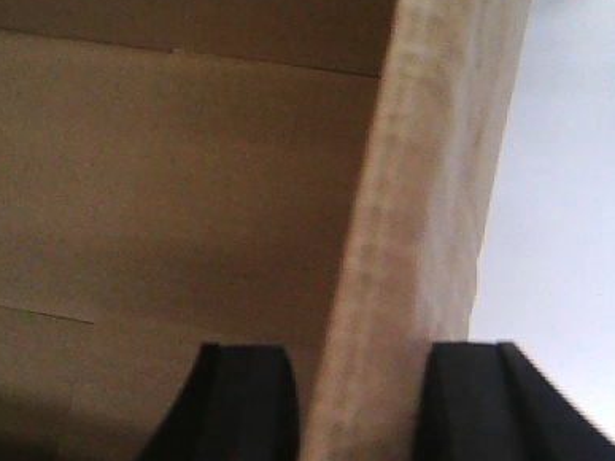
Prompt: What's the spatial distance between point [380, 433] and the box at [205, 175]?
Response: 0.279 meters

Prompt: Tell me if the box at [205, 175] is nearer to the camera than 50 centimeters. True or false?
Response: true

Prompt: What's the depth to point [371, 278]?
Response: Around 0.087 meters.

